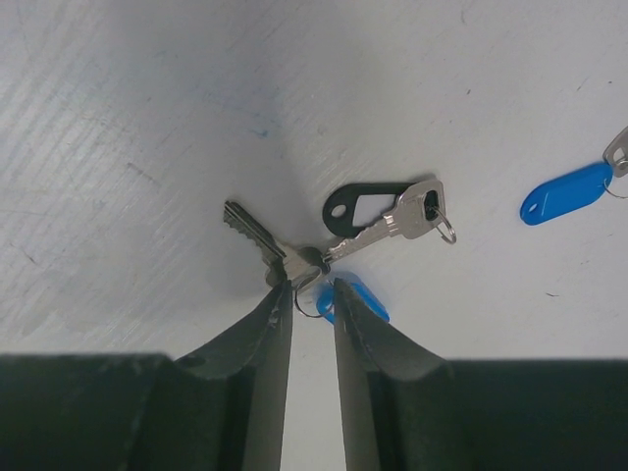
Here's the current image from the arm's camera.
Prompt: Please report the distance between the lens and the spot at <280, 409>. Answer in a sentence.
Response: In camera coordinates, the spot at <280, 409> has a depth of 0.109 metres.

Prompt: Give the depth of the silver key @ <257, 238> relative to the camera. Answer in a sentence.
Response: Relative to the camera, the silver key @ <257, 238> sits at a depth of 0.135 metres.

Prompt: How far is the dark-tagged key @ <378, 208> from where the picture was taken? Answer in a sentence.
Response: The camera sees the dark-tagged key @ <378, 208> at a depth of 0.144 metres.

Prompt: Camera distance of the spot at <43, 294>? Answer in a sentence.
Response: The spot at <43, 294> lies at roughly 0.122 metres from the camera.

Prompt: Give me the range from the camera to the spot at <581, 237>. Answer in a sentence.
Response: The spot at <581, 237> has a depth from the camera of 0.205 metres.

Prompt: What's the range from the camera to the spot at <453, 175>? Answer in a sentence.
Response: From the lens, the spot at <453, 175> is about 0.149 metres away.

Prompt: Quick check: how far is the spot at <280, 409> from the dark-tagged key @ <378, 208>? Answer in a sentence.
Response: Taking depth into account, the spot at <280, 409> and the dark-tagged key @ <378, 208> are 0.078 metres apart.

Prompt: I'd like the distance from the camera to the spot at <416, 336>. Answer in a sentence.
Response: The depth of the spot at <416, 336> is 0.207 metres.

